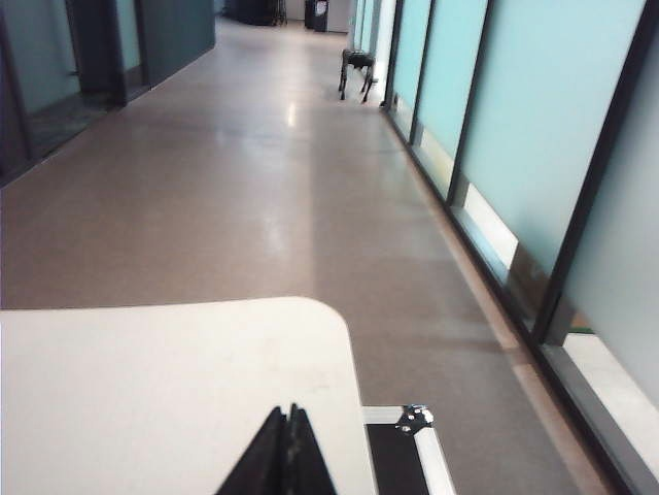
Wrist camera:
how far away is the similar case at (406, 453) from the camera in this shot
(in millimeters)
About 577 mm.
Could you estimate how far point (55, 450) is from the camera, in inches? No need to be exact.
About 11 in.
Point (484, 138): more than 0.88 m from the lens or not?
Yes.
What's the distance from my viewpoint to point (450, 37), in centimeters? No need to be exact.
About 243 cm.
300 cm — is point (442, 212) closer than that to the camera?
Yes.
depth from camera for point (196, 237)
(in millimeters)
About 1958 mm.
